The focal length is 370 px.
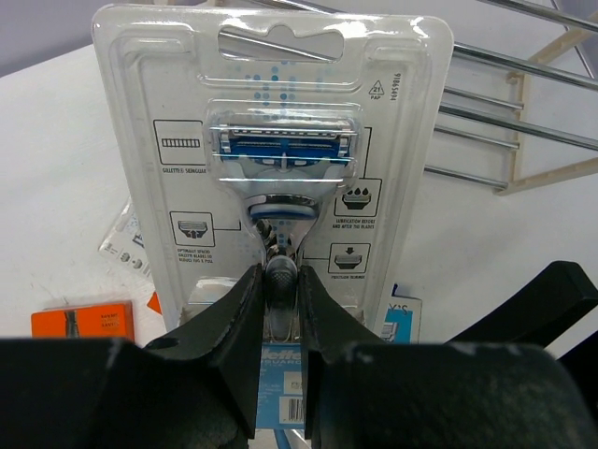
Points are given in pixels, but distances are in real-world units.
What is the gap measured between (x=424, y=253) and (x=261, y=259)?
0.41 m

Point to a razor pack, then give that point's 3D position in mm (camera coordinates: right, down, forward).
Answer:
(281, 140), at (-5, -28, 117)

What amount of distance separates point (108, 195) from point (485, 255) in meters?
0.51

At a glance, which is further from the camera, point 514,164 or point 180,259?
point 514,164

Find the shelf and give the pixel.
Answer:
(523,123)

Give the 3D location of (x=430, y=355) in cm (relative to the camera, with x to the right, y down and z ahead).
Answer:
(1.2, 1.1, 3.2)

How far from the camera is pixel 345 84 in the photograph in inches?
4.44

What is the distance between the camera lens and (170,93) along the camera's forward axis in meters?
0.12

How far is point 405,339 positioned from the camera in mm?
455

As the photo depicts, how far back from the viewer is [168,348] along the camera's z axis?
6.9 centimetres

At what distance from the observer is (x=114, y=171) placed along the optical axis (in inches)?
17.87

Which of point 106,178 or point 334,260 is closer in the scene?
point 334,260

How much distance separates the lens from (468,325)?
0.51 m

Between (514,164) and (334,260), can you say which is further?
(514,164)

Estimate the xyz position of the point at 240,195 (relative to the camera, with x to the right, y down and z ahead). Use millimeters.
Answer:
(-20, -12, 128)

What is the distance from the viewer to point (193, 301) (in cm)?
15.8

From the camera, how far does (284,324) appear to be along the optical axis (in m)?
0.14

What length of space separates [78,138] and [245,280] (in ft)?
1.43

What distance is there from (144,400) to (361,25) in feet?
0.35
